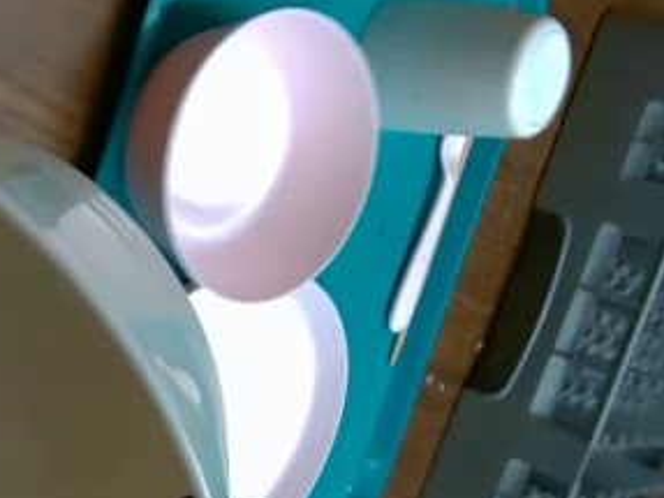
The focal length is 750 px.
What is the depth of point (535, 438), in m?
0.562
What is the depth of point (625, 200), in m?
0.553
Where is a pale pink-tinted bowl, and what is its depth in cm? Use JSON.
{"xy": [276, 68], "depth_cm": 32.7}
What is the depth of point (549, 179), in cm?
58.7
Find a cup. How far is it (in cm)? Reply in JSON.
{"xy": [470, 63], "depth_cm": 35.3}
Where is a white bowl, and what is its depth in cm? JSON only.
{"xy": [281, 353], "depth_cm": 40.4}
